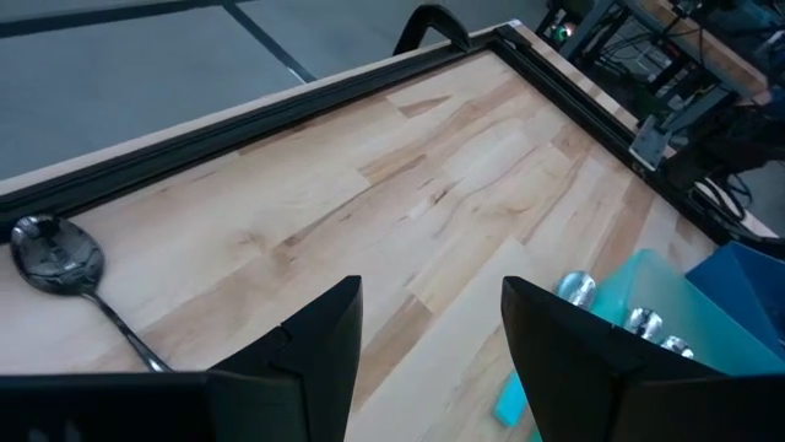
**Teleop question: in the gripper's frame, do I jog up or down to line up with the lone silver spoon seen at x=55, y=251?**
Down

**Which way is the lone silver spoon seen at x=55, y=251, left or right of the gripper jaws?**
Left

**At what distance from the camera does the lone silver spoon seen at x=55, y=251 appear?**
Roughly 23.0 cm

